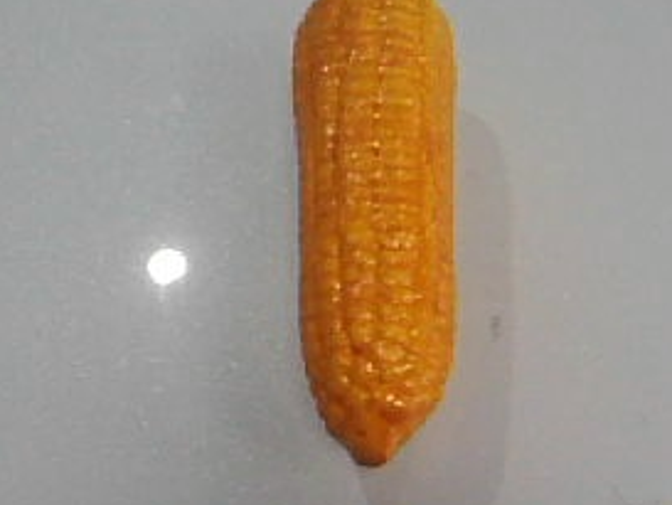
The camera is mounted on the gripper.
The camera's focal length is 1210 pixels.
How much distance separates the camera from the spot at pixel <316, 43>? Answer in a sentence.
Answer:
It's 32.6 centimetres away.
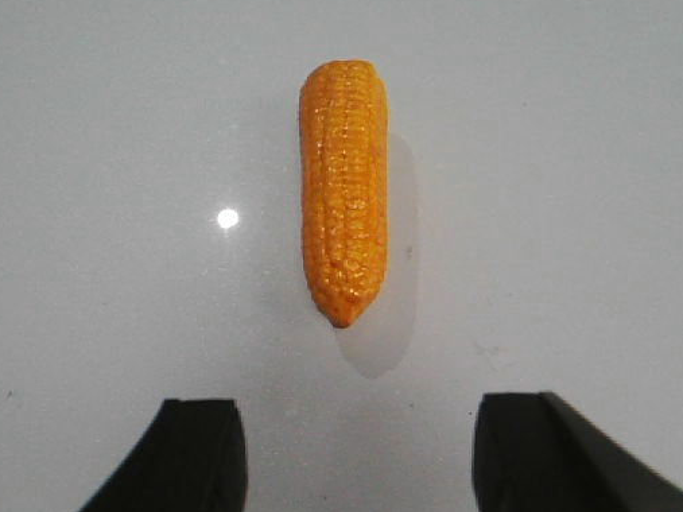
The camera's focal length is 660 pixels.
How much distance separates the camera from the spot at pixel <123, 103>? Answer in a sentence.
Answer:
It's 38.6 centimetres away.
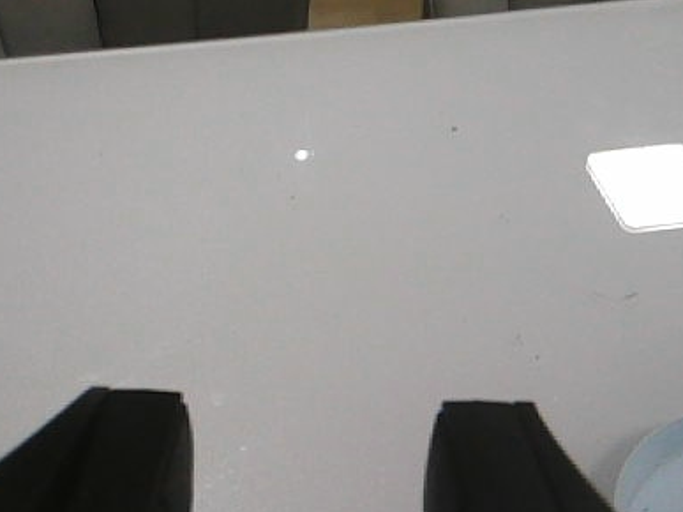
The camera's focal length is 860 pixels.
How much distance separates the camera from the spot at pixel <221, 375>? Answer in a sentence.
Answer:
It's 55.0 centimetres away.
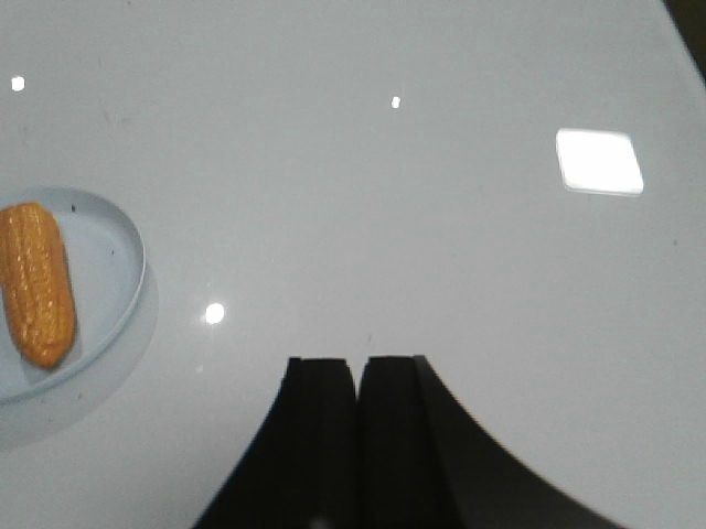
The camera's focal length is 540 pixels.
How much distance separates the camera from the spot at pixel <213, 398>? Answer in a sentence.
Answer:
It's 36.7 centimetres away.
